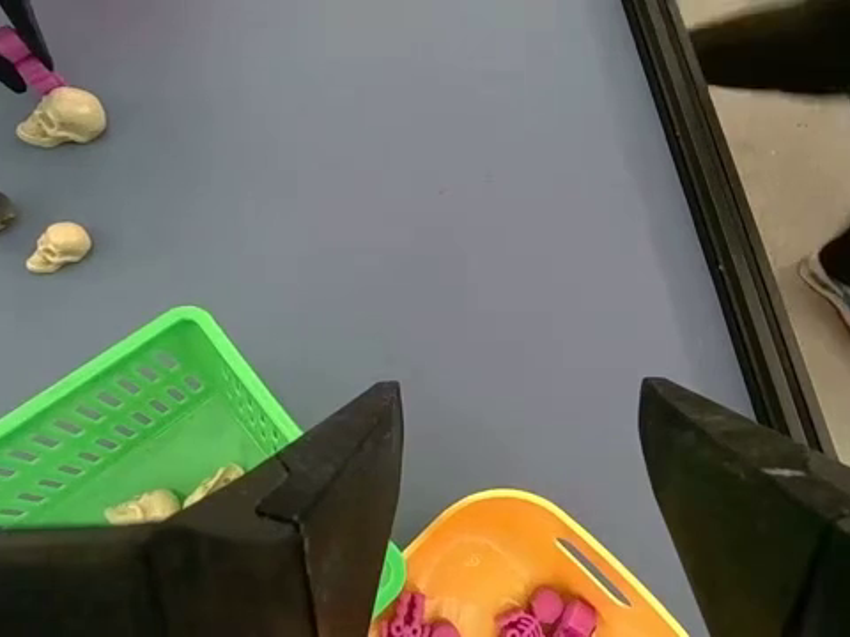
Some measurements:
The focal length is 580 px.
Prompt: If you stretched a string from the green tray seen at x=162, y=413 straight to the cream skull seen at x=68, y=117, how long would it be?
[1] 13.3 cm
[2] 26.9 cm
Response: 1

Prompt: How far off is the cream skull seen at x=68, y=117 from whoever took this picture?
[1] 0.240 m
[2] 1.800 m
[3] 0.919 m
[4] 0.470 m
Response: 1

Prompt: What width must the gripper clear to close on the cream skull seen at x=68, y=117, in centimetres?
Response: 2.1 cm

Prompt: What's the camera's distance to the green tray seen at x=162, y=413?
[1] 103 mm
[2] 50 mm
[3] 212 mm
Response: 3

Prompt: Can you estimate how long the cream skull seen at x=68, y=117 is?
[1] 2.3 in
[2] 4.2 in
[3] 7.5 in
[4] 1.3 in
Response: 4

